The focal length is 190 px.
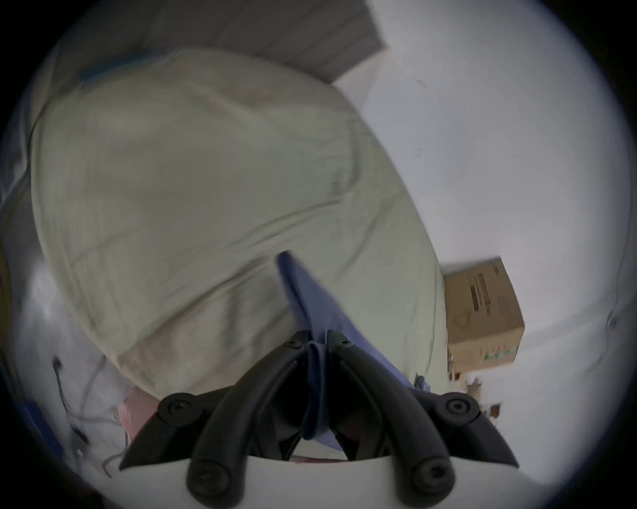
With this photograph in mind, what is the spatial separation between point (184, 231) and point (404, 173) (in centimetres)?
110.6

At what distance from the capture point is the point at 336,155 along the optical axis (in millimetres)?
403

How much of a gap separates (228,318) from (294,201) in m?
0.170

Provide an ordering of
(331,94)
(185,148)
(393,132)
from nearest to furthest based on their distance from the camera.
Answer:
(185,148), (331,94), (393,132)

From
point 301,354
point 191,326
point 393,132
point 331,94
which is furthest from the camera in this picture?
point 393,132

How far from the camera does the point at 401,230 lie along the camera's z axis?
2.010ft

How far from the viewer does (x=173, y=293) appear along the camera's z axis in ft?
0.374

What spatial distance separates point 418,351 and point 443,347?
463 mm

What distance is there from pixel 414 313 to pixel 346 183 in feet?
1.297

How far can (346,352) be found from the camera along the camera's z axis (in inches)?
3.14

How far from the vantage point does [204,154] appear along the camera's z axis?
159 millimetres

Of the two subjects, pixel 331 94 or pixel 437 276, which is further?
pixel 437 276

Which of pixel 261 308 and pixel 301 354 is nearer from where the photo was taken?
pixel 301 354

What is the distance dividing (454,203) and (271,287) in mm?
1185

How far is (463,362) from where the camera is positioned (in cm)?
87.8

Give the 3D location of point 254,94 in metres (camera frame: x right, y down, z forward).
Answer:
(-0.117, -0.293, 0.247)

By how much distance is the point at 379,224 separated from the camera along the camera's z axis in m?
0.457

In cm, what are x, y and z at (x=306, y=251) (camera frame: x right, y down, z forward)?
(-1.5, -0.5, 23.6)

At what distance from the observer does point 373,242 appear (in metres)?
0.395

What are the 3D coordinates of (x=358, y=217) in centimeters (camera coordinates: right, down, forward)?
(8.1, -7.8, 37.7)

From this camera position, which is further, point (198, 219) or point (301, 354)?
point (198, 219)

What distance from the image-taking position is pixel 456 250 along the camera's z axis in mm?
1095
